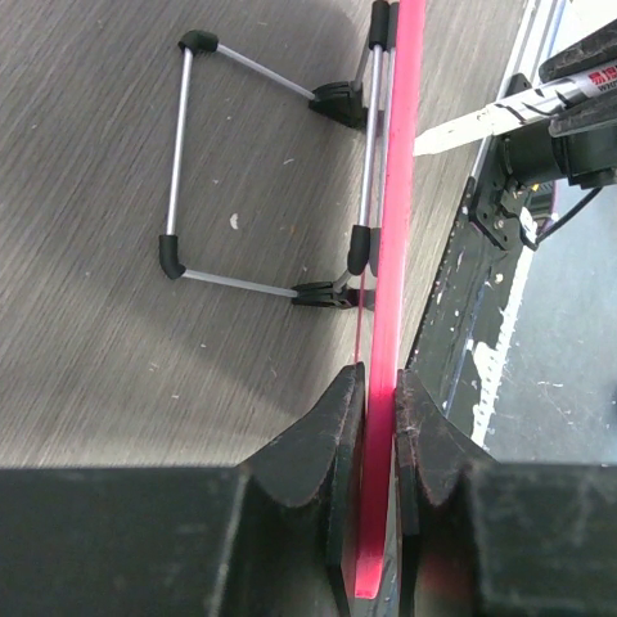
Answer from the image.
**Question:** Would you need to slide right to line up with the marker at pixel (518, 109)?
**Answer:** yep

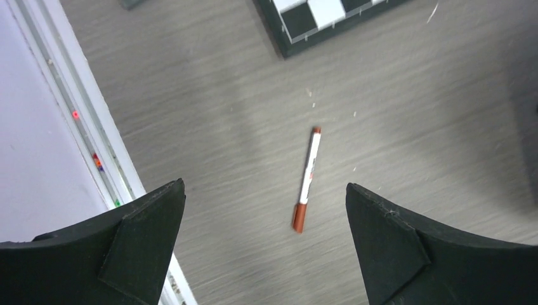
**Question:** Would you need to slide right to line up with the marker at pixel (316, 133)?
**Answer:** yep

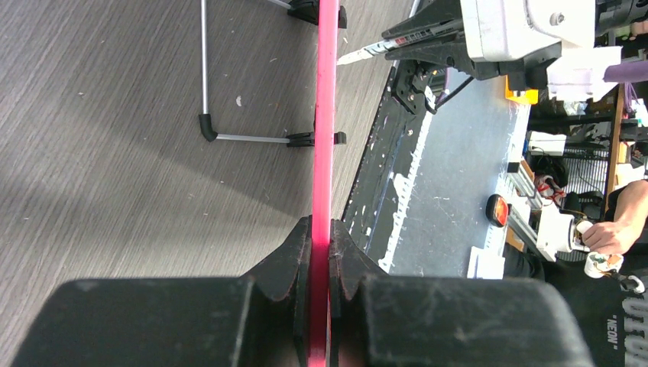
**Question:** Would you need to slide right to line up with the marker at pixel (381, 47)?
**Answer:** yep

